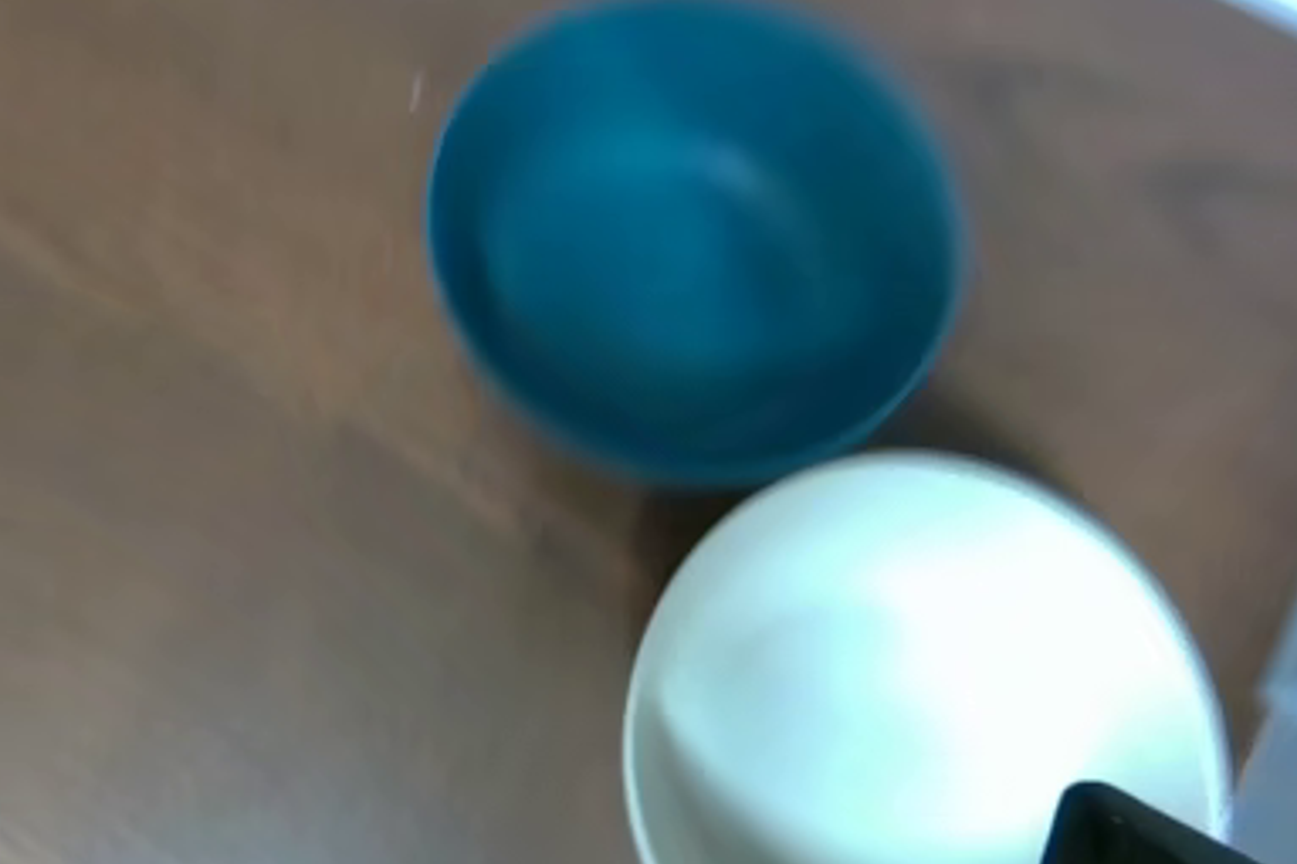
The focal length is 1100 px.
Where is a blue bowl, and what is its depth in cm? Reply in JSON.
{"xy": [695, 235], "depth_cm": 40.9}
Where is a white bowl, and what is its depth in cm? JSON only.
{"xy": [919, 662], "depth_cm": 37.0}
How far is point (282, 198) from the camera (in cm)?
40.7
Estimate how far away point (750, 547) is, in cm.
33.6
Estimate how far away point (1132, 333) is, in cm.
41.0
